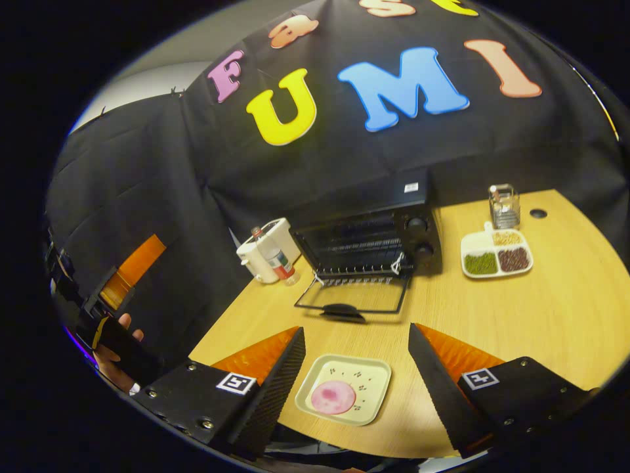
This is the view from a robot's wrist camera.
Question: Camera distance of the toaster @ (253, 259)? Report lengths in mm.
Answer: 702

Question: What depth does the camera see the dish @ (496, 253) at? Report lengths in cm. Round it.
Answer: 32

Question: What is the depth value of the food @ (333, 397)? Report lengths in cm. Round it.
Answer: 25

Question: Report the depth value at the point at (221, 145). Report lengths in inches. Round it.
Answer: 34

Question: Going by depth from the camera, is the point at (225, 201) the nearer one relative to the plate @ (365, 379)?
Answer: No.

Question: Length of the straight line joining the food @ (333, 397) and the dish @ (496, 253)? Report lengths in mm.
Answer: 452

